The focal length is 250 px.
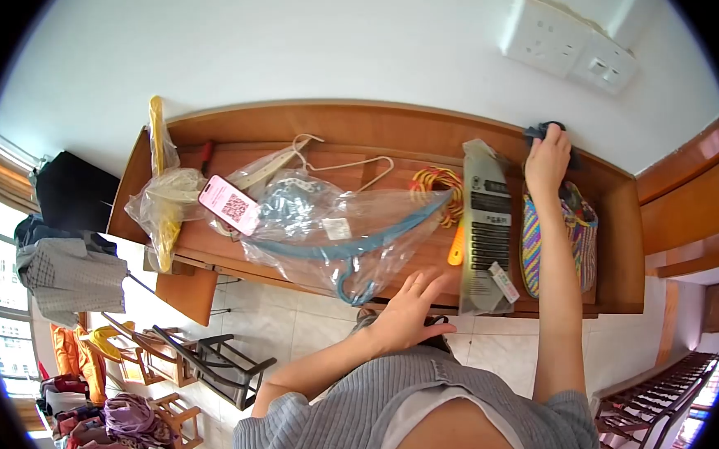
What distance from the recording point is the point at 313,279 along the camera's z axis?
429mm

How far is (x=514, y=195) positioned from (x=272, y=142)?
0.552 metres

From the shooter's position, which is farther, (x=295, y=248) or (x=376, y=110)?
(x=295, y=248)

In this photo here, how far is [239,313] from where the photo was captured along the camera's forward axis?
143.7 centimetres

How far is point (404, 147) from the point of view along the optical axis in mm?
471

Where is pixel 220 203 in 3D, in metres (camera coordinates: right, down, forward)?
(-0.284, -0.046, 0.458)

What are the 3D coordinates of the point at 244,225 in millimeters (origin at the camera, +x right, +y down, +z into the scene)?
(-230, 1, 469)

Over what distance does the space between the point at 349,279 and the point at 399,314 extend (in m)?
0.135

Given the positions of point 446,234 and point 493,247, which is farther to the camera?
point 446,234

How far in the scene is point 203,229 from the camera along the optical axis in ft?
1.620

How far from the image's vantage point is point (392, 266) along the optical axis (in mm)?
415

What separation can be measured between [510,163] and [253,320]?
1.598 m

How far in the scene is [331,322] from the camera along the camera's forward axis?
58.69 inches

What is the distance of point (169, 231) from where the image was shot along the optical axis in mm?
471

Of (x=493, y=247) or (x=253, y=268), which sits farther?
(x=253, y=268)

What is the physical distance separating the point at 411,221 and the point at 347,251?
0.376 feet

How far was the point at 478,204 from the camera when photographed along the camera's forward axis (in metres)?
0.400

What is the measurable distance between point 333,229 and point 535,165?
1.094ft

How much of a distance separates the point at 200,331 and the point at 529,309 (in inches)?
77.52

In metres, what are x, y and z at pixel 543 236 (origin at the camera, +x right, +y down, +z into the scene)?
(0.264, 0.014, 0.292)

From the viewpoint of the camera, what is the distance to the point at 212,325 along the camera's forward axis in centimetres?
143.3
